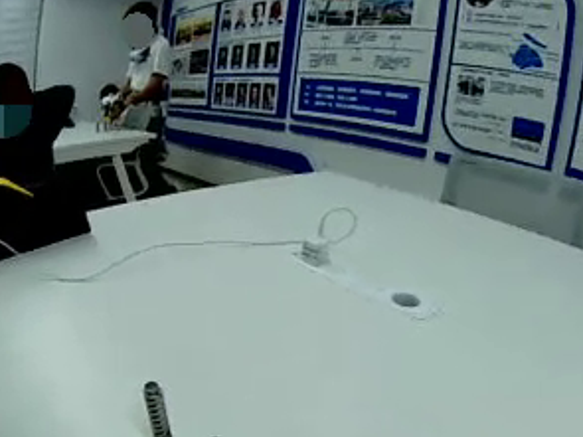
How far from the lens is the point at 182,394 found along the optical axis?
1.183ft

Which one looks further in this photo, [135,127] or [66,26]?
[66,26]

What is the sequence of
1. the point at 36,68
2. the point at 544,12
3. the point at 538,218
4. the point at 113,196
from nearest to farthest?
1. the point at 538,218
2. the point at 544,12
3. the point at 113,196
4. the point at 36,68

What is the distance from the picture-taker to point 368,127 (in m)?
2.654

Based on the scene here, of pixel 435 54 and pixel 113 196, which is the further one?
pixel 113 196

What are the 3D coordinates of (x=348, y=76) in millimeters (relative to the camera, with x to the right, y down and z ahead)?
(360, -968, 2690)

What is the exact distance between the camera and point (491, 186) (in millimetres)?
1067

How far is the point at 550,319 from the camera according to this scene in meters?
0.511

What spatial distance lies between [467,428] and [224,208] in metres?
0.726

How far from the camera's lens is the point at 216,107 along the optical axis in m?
3.869

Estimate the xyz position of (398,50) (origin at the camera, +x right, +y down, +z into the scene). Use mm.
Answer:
(622, -1058, 2382)

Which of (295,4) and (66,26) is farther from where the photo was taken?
(66,26)

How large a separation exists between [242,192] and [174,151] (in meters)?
3.810

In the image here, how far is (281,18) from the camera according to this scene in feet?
10.040

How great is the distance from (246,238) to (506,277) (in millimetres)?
475

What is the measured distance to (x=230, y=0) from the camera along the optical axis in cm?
351.7

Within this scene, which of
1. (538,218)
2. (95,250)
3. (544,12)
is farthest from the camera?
(544,12)

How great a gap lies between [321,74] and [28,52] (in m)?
3.373

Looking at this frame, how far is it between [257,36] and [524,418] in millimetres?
3481

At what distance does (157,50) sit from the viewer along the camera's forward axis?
8.395 ft

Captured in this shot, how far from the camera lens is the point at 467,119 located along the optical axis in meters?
2.137

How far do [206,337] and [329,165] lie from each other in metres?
2.580

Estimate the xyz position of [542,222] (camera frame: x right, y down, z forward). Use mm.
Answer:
(679, -4, 991)
